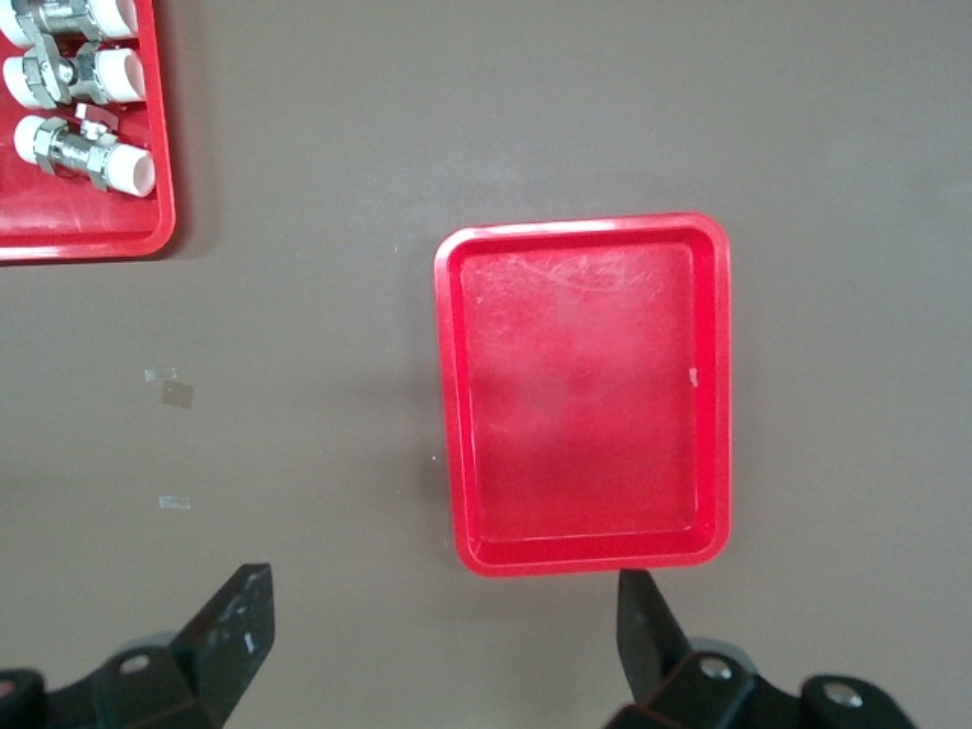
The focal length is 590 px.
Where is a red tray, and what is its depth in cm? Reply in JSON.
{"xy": [585, 327], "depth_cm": 55.9}
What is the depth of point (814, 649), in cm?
60.8
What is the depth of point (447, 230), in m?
0.548
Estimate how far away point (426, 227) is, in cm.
54.7
